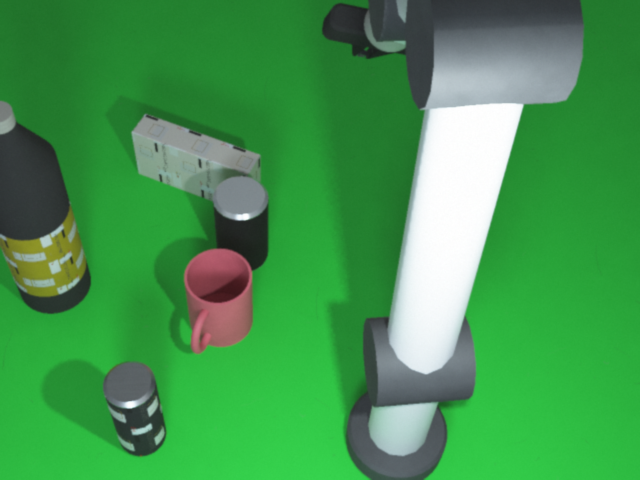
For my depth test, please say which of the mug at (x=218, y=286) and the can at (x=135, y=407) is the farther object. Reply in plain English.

When the mug at (x=218, y=286) and the can at (x=135, y=407) are compared by camera distance, the farther is the mug.

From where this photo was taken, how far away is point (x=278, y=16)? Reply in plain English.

Point (x=278, y=16) has a depth from the camera of 57.7 inches.

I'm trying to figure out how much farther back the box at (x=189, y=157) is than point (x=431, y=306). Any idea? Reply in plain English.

Taking point (x=431, y=306) as the reference, the box at (x=189, y=157) is farther away by 16.3 inches.

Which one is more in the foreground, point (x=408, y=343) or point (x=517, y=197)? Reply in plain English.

Of point (x=408, y=343) and point (x=517, y=197), the one in front from the camera's view is point (x=408, y=343).

